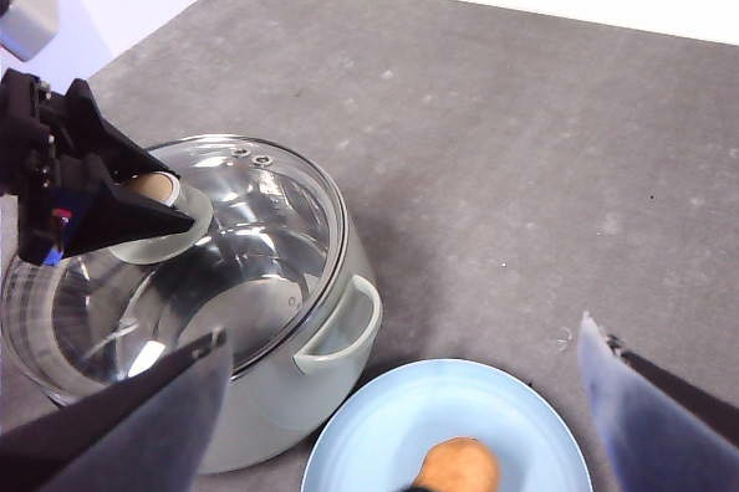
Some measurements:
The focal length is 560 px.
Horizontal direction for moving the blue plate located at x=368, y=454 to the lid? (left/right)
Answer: Left.
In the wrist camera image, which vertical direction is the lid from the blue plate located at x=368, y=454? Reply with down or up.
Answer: Up.
